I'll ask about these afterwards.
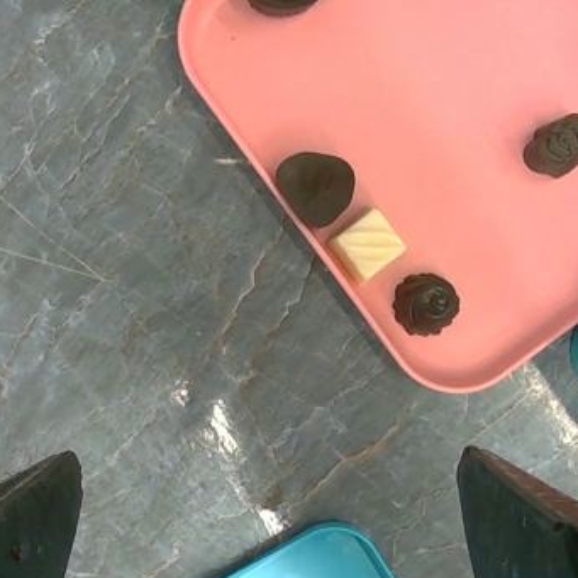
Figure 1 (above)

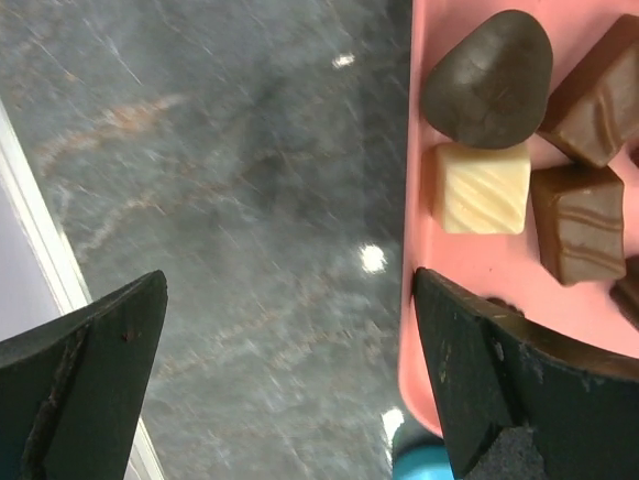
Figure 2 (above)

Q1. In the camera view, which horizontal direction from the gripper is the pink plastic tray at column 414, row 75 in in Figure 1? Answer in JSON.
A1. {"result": "right"}

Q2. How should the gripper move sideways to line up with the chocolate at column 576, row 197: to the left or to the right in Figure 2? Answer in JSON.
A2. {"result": "right"}

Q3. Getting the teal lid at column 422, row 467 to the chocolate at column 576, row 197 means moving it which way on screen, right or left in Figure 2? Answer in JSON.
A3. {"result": "right"}

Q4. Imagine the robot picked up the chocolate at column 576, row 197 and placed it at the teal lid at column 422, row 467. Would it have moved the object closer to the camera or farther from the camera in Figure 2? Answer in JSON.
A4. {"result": "farther"}

